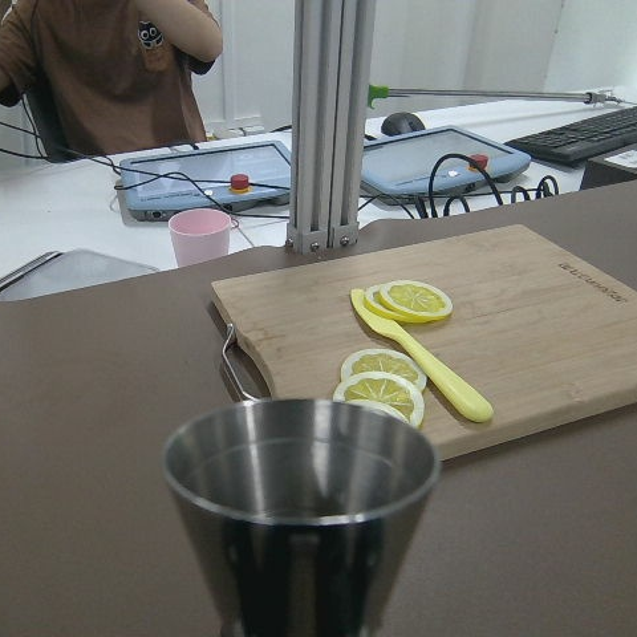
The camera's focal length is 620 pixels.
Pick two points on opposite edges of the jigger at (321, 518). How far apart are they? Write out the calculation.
Real span ≈ 5.6 cm
Edge pixels: (182, 518), (418, 518)
Span in pixels = 418 - 182 = 236 px
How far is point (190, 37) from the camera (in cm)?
123.8
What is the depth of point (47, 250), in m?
0.863
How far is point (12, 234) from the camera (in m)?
0.907
